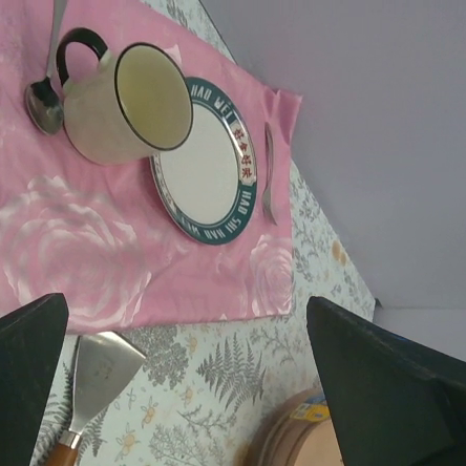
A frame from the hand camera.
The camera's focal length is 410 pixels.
Input: If the mug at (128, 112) slid sideways at a constant speed, which way, left or right, would get it out of the photo later?
Output: Right
Input: Someone who gets it right says the mug is on which side of the gripper in the camera view, left or right?
Output: Left
